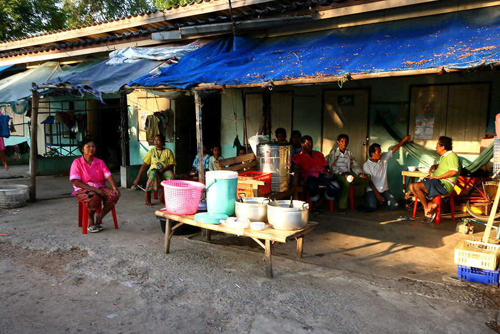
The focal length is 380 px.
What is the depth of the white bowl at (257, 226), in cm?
405.9
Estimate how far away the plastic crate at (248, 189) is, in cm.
528.5
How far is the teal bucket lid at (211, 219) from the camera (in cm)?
431.6
